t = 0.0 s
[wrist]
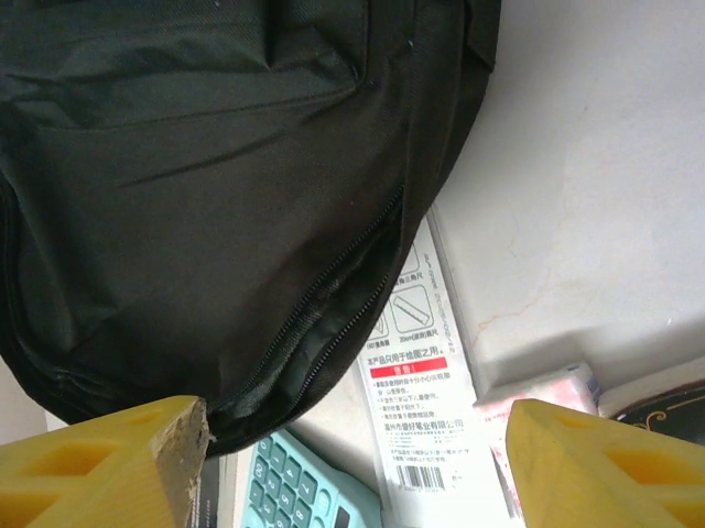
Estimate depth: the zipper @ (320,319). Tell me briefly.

The depth is 16.9 cm.

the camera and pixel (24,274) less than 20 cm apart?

no

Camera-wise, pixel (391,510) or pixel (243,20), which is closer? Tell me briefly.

Pixel (243,20) is nearer.

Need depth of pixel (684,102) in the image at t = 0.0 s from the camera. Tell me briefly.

Roughly 17.5 cm.

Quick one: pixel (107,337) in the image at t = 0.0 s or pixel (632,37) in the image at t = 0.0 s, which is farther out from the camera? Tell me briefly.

Pixel (107,337) in the image at t = 0.0 s is deeper.

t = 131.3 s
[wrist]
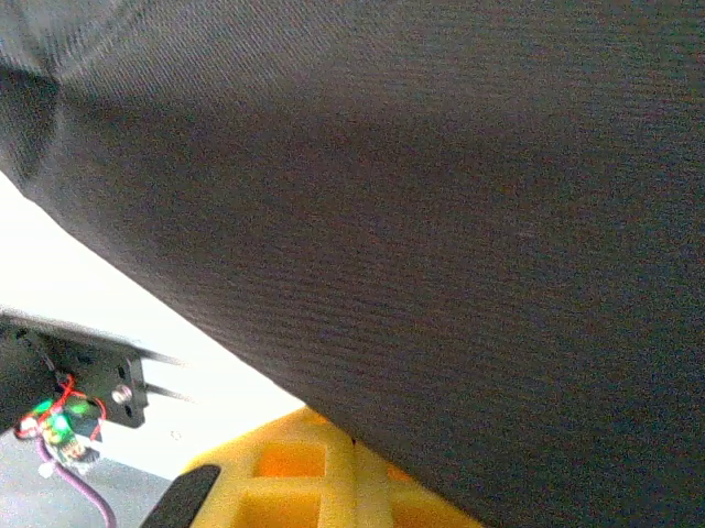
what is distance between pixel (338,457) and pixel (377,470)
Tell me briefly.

They're about 0.7 cm apart.

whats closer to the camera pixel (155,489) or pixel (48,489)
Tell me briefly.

Pixel (155,489) is the nearer one.

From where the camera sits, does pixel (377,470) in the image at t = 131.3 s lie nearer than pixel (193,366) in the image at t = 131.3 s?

yes

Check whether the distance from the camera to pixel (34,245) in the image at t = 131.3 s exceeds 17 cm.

yes

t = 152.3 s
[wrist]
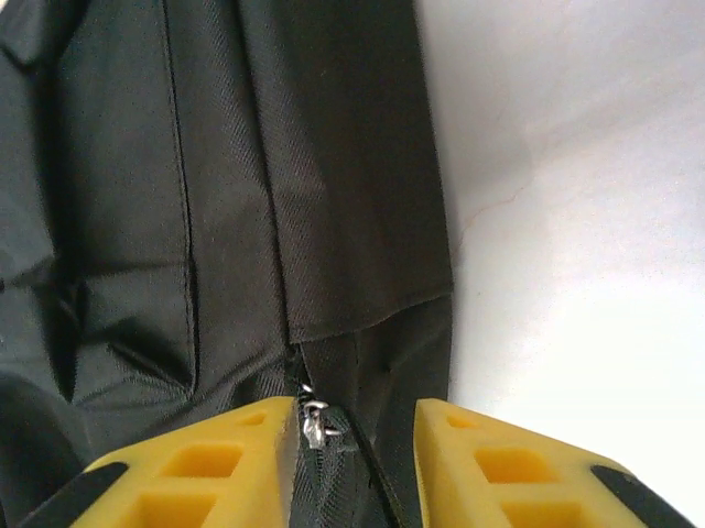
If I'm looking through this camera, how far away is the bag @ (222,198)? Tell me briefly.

The depth is 12.6 cm.

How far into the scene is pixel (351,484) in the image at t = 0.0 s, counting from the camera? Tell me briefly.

Around 27.5 cm.

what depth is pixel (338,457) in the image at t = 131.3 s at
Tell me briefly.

The depth is 6.6 cm.

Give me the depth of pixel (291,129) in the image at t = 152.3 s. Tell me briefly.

Roughly 11.8 cm from the viewpoint.

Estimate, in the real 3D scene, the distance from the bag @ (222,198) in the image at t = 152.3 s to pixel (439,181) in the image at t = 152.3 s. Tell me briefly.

Straight line: 9.0 cm.

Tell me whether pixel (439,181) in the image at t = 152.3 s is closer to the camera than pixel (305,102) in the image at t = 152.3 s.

no

